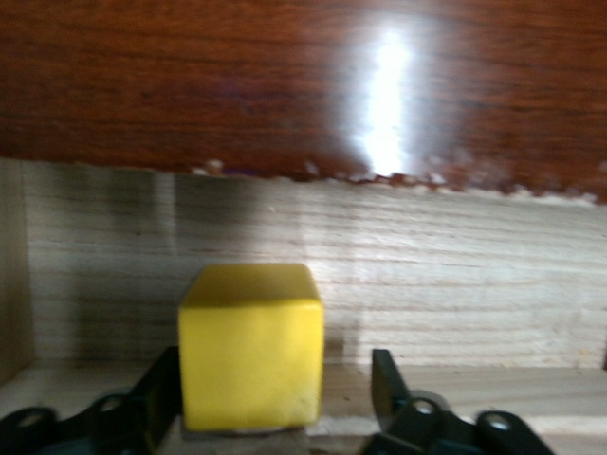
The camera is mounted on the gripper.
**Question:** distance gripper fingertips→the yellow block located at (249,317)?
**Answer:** 5.2 cm

